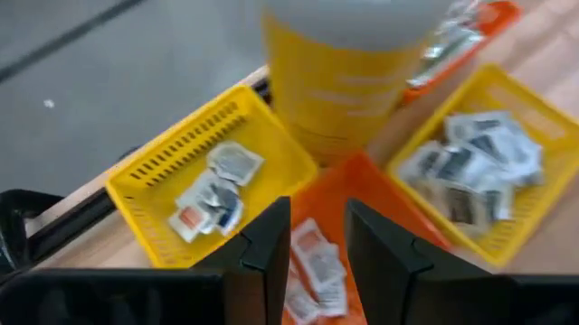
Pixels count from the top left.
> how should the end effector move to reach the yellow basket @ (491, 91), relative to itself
18.6 cm to the right, 2.6 cm up, 19.7 cm forward
